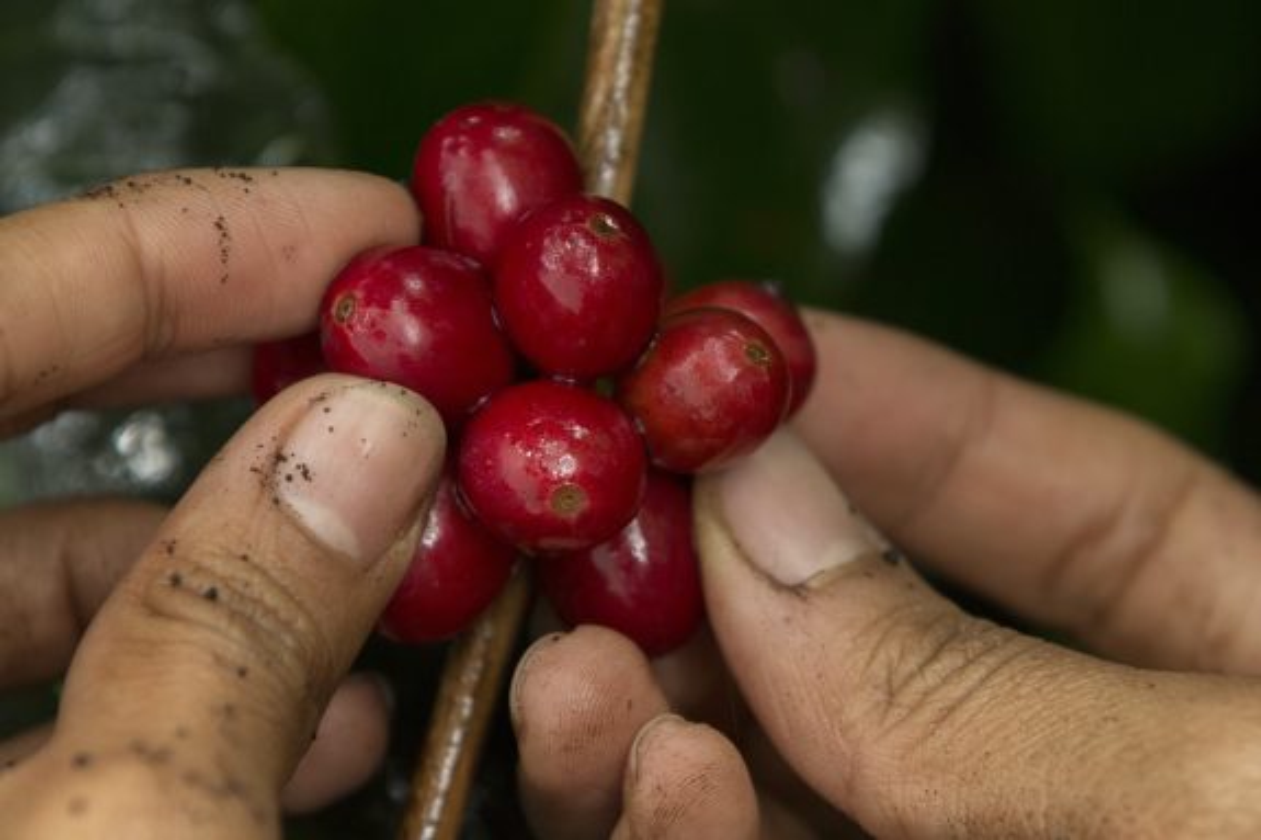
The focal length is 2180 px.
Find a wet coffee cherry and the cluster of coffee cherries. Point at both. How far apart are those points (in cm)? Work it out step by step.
Wet coffee cherry: pixel (417, 327), depth ≈ 17.2 cm
Cluster of coffee cherries: pixel (553, 384), depth ≈ 17.4 cm
Gap in the image plane ≈ 1.1 cm
Depth gap = 17.4 - 17.2 = 0.2 cm
Distance = sqrt(gap in the image plane^2 + depth gap^2) = sqrt(1.1^2 + 0.2^2) = 1.1 cm
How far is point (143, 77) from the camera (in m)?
0.24
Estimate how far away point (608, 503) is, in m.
0.17
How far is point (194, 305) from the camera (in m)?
0.18
